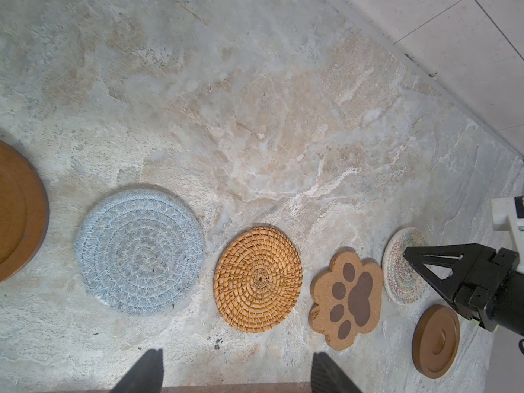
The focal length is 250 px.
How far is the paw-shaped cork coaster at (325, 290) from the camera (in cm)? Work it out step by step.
True size ≈ 11.8 cm
Edges: (340, 350), (351, 251)
Size in the image = √((351 − 340)² + (350 − 251)²) = 100 px
Distance from the camera = focal length × true size ÷ size in the image = 250 × 11.8 ÷ 100 = 29.5 cm
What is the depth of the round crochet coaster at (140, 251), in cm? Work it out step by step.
True size ≈ 10.4 cm
Edges: (122, 190), (159, 311)
Size in the image = √((159 − 122)² + (311 − 190)²) = 127 px
Distance from the camera = focal length × true size ÷ size in the image = 250 × 10.4 ÷ 127 = 20.5 cm
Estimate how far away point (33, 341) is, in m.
0.19
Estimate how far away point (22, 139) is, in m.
0.18
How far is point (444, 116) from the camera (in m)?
0.39
